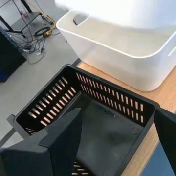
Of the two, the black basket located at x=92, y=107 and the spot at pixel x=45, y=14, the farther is the spot at pixel x=45, y=14.
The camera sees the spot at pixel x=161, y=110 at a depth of 0.3 feet.
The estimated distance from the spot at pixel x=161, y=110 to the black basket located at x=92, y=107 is 0.5 feet.
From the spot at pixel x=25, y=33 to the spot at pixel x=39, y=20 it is 1.1 feet.
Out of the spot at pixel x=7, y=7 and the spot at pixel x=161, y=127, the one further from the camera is the spot at pixel x=7, y=7.
